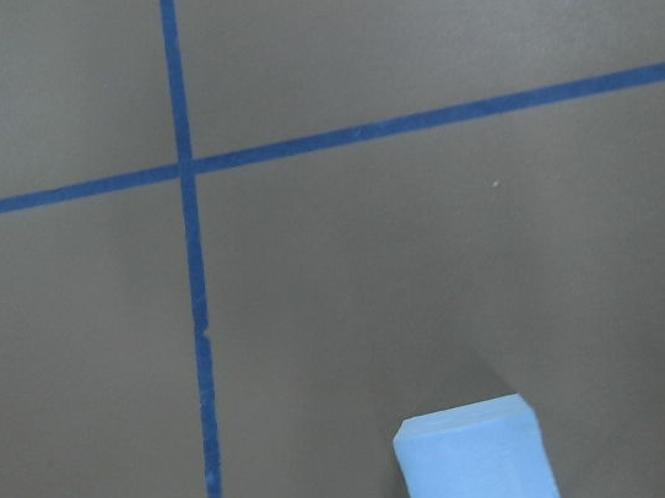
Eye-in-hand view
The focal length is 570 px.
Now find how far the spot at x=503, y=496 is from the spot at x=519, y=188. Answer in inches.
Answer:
About 6.2 inches, straight-line.
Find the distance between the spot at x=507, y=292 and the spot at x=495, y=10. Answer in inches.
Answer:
Somewhere around 6.4 inches.
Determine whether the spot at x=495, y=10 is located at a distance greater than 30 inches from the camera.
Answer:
No.
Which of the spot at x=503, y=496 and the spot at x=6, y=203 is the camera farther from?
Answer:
The spot at x=6, y=203 is deeper.
